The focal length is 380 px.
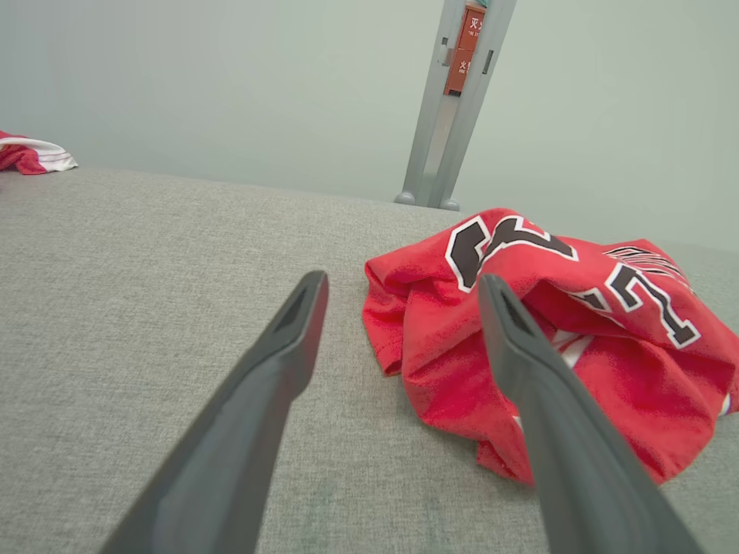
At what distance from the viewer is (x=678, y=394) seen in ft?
0.540

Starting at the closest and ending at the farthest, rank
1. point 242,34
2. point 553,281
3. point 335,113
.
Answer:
point 553,281, point 242,34, point 335,113

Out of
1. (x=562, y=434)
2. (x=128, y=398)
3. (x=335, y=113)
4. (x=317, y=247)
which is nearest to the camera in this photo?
(x=562, y=434)

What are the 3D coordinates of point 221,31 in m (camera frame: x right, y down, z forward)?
(-0.210, -0.349, 0.521)

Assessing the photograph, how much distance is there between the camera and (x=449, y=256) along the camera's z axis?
0.203 metres

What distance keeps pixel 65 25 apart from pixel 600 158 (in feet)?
2.904

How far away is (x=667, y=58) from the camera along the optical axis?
0.568 meters

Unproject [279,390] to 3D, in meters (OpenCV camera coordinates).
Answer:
(-0.017, 0.022, 0.075)

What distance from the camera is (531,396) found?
0.234 feet

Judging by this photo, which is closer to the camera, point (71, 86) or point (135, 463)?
point (135, 463)

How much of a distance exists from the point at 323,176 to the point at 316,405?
54.0 centimetres

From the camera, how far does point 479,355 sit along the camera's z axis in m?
0.178

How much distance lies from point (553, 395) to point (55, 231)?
0.330m

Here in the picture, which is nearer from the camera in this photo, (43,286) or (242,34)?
(43,286)

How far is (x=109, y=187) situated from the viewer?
334 millimetres

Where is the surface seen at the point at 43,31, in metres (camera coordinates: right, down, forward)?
(-0.453, -0.340, 0.504)

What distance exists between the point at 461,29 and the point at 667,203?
0.592m

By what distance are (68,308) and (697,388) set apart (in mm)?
342

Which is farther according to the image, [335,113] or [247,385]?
[335,113]

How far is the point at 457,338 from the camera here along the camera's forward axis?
0.166 metres

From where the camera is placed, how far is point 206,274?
10.09 inches

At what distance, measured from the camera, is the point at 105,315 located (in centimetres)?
21.8

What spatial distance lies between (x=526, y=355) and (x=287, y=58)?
0.604 meters
